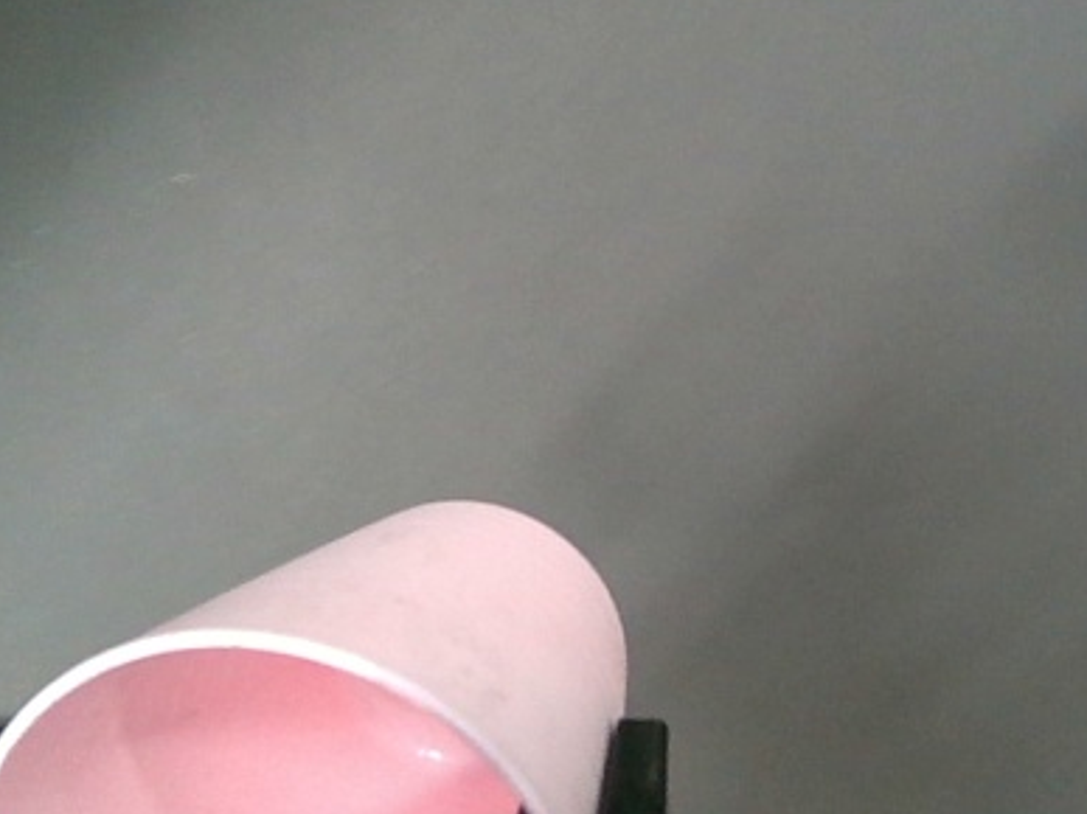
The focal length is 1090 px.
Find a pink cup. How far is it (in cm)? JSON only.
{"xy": [411, 686], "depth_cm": 12.2}
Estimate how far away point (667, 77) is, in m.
0.51
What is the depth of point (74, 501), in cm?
58.2
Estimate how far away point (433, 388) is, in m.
0.55
